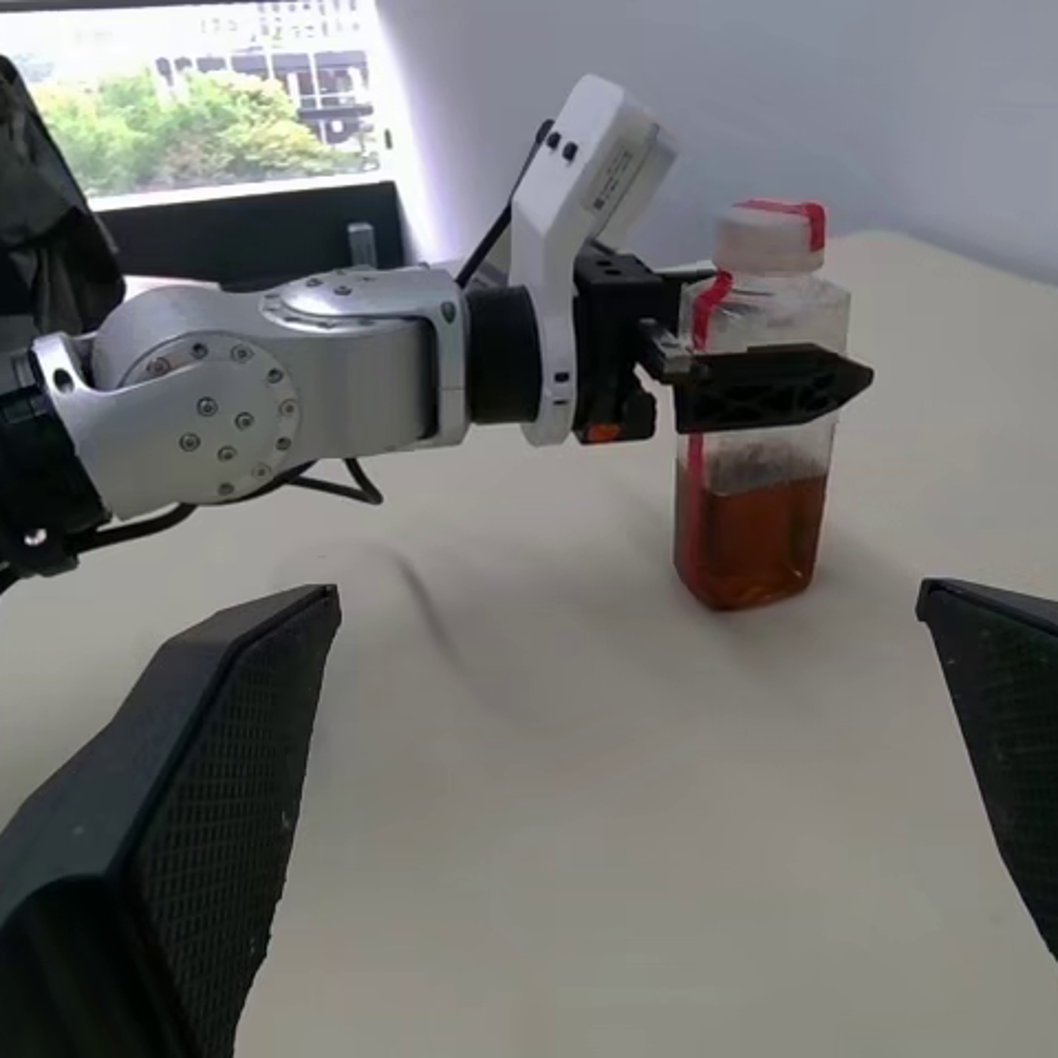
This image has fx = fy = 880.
To grasp the white cap, the gripper must open about 1 in.
In the real scene, the white cap at (768, 236) and the bottle at (748, 512) are separated by 4 in, point to point.
The white cap has a depth from the camera of 12 in.
From the lens, the bottle is about 14 in away.
